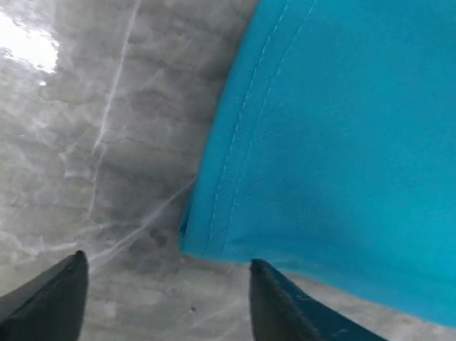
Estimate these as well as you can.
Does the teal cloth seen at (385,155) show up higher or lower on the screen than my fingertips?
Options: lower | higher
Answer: higher
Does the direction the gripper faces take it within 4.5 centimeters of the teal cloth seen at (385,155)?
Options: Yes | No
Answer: No
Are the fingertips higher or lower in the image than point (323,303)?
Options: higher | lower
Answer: higher
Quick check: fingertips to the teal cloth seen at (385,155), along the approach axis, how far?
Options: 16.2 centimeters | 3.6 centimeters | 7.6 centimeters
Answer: 3.6 centimeters
